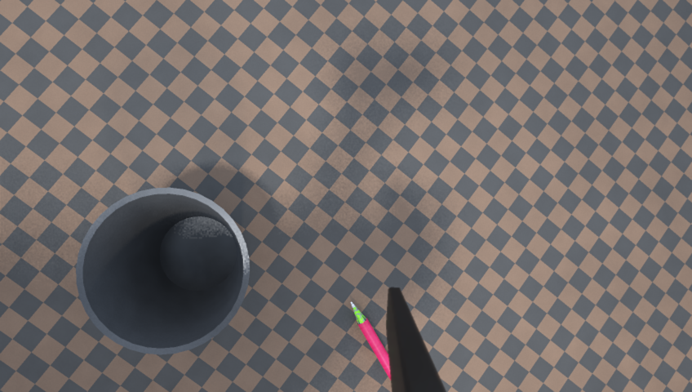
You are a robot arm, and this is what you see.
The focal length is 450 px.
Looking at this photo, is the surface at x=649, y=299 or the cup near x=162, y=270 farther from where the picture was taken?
The surface at x=649, y=299.
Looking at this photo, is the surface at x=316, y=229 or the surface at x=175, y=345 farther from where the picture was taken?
The surface at x=316, y=229.
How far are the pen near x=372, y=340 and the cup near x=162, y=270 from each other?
Approx. 0.151m.
